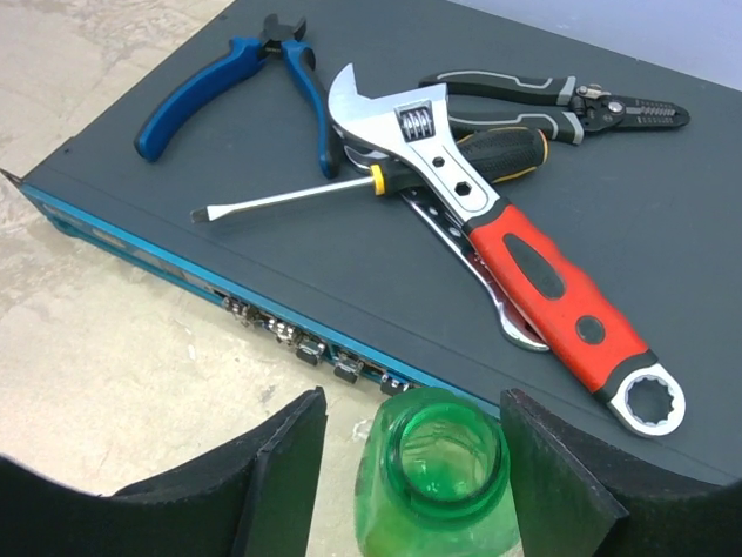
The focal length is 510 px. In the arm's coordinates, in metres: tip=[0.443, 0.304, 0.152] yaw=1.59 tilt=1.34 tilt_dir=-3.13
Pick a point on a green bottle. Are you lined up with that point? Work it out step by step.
Green bottle: pixel (432, 480)
Spot straight below the gripper: (412, 406)
Error right in the picture ≈ 0.006 m
Error up in the picture ≈ -0.021 m
Picture right, in the arm's axes = (cos(yaw), sin(yaw)) = (cos(1.59), sin(1.59)) = (-0.019, 1.000)
Picture up, in the arm's axes = (-sin(yaw), cos(yaw)) = (-1.000, -0.019)
Move = error right × picture right + error up × picture up = 0.006 × (-0.019, 1.000) + (-0.021) × (-1.000, -0.019) = (0.021, 0.006) m
Goal = tip + move = (0.443, 0.304) + (0.021, 0.006) = (0.464, 0.310) m
Length of the move = √(0.021² + 0.006²) = 0.022 m
Lined up (within 0.02 m)? 0.022 ≥ 0.02, so no
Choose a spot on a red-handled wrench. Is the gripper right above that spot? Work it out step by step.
Red-handled wrench: pixel (537, 276)
Spot straight below the gripper: (412, 406)
Error right in the picture ≈ 0.061 m
Error up in the picture ≈ 0.087 m
Picture right, in the arm's axes = (cos(yaw), sin(yaw)) = (cos(1.59), sin(1.59)) = (-0.019, 1.000)
Picture up, in the arm's axes = (-sin(yaw), cos(yaw)) = (-1.000, -0.019)
Move = error right × picture right + error up × picture up = 0.061 × (-0.019, 1.000) + 0.087 × (-1.000, -0.019) = (-0.088, 0.059) m
Goal = tip + move = (0.443, 0.304) + (-0.088, 0.059) = (0.355, 0.363) m
Length of the move = √((-0.088)² + 0.059²) = 0.106 m
Lined up (within 0.02 m)? 0.106 ≥ 0.02, so no
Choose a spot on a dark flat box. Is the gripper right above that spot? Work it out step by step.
Dark flat box: pixel (679, 228)
Spot straight below the gripper: (412, 406)
Error right in the picture ≈ 0.155 m
Error up in the picture ≈ 0.134 m
Picture right, in the arm's axes = (cos(yaw), sin(yaw)) = (cos(1.59), sin(1.59)) = (-0.019, 1.000)
Picture up, in the arm's axes = (-sin(yaw), cos(yaw)) = (-1.000, -0.019)
Move = error right × picture right + error up × picture up = 0.155 × (-0.019, 1.000) + 0.134 × (-1.000, -0.019) = (-0.137, 0.152) m
Goal = tip + move = (0.443, 0.304) + (-0.137, 0.152) = (0.306, 0.456) m
Length of the move = √((-0.137)² + 0.152²) = 0.205 m
Lined up (within 0.02 m)? 0.205 ≥ 0.02, so no
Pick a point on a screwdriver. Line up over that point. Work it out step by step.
Screwdriver: pixel (303, 196)
Spot straight below the gripper: (412, 406)
Error right in the picture ≈ -0.058 m
Error up in the picture ≈ 0.143 m
Picture right, in the arm's axes = (cos(yaw), sin(yaw)) = (cos(1.59), sin(1.59)) = (-0.019, 1.000)
Picture up, in the arm's axes = (-sin(yaw), cos(yaw)) = (-1.000, -0.019)
Move = error right × picture right + error up × picture up = -0.058 × (-0.019, 1.000) + 0.143 × (-1.000, -0.019) = (-0.142, -0.061) m
Goal = tip + move = (0.443, 0.304) + (-0.142, -0.061) = (0.301, 0.243) m
Length of the move = √((-0.142)² + (-0.061)²) = 0.155 m
Lined up already (within 0.02 m)? 0.155 ≥ 0.02, so no
